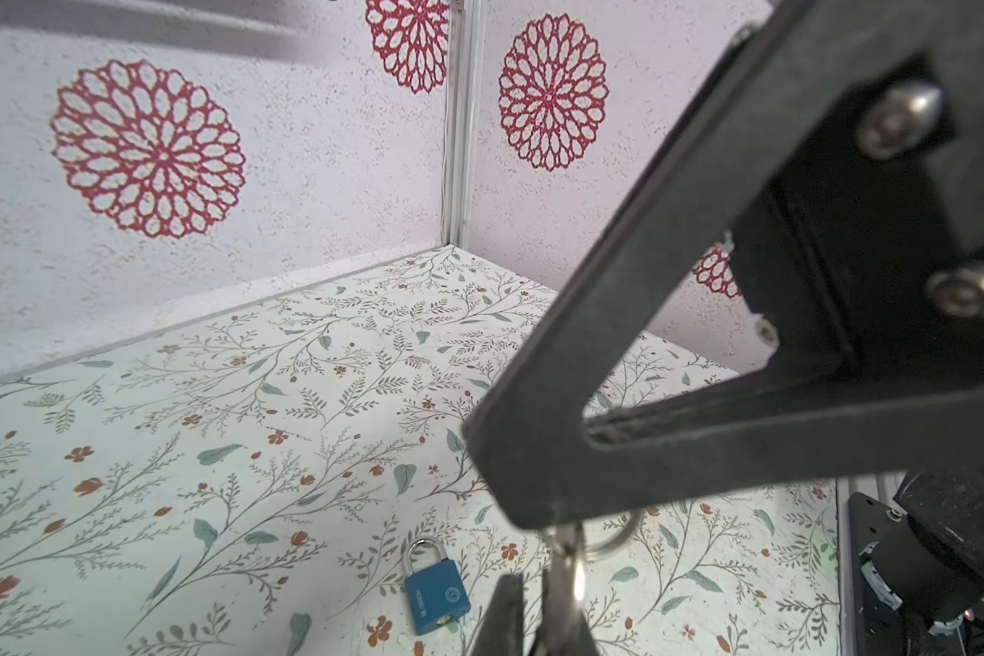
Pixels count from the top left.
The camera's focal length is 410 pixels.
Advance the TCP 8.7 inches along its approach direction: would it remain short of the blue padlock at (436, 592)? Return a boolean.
false
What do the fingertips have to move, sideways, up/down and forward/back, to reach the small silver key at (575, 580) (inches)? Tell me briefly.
It needs 0.3 inches right, 0.7 inches up and 0.4 inches back.
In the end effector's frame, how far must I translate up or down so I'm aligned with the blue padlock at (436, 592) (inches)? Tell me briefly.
It's 7.0 inches down in the gripper's frame.
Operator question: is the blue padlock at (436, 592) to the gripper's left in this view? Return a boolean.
true
